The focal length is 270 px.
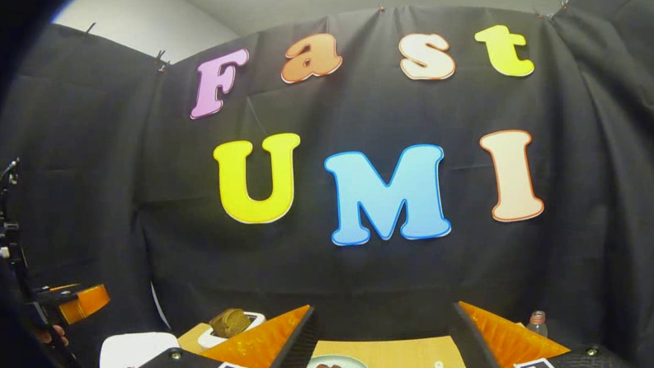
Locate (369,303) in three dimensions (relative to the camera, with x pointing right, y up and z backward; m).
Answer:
(0.112, -0.404, -0.714)

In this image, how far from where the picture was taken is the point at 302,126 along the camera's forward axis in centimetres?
81.5

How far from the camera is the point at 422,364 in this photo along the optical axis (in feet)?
1.576

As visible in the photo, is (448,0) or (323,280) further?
(448,0)

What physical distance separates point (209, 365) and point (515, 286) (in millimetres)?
848

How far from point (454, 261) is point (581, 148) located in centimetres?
59.6

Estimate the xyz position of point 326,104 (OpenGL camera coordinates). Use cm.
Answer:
(-1.1, 28.5, -81.1)

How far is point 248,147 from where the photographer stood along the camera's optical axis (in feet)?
2.778

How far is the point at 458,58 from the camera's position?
74.4 cm

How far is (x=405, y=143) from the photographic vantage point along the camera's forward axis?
2.432 ft

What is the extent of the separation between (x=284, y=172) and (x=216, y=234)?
342 millimetres

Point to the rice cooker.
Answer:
(135, 353)

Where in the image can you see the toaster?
(209,340)

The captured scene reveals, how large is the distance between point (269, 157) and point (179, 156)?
39.6 centimetres

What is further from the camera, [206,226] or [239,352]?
[206,226]

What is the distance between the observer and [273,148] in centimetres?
82.6

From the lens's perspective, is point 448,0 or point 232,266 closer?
point 232,266

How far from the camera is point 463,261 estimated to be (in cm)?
65.5

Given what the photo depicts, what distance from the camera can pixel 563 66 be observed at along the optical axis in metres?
0.598
